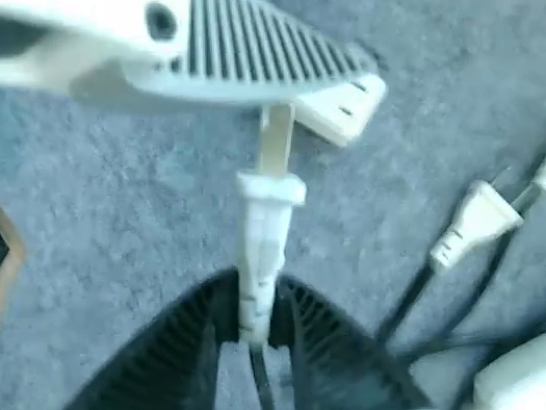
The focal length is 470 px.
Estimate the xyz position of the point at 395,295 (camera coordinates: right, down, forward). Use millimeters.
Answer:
(52, 38, 198)

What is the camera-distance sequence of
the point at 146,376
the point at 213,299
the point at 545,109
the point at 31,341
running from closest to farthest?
1. the point at 146,376
2. the point at 213,299
3. the point at 31,341
4. the point at 545,109

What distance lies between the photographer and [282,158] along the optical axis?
10.7 centimetres

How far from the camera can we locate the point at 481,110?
20.8 cm

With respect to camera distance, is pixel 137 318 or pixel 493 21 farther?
pixel 493 21

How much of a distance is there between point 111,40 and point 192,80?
0.017 m

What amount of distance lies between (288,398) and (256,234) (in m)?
0.113

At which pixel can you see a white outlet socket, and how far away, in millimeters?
(341, 109), 184 millimeters

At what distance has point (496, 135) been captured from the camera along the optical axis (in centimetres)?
20.8

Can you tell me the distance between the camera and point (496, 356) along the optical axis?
0.198 meters

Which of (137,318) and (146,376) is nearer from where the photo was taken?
(146,376)

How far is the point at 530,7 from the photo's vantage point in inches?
8.46

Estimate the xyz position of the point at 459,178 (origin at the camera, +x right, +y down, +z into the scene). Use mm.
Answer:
(82, -12, 205)

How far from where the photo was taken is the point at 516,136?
8.20 inches

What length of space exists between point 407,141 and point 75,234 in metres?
0.145

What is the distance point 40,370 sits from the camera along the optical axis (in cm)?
18.8

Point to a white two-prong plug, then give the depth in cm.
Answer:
[260, 250], 10.8 cm

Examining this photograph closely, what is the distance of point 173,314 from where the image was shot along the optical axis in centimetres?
10.7

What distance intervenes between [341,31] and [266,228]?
0.136m
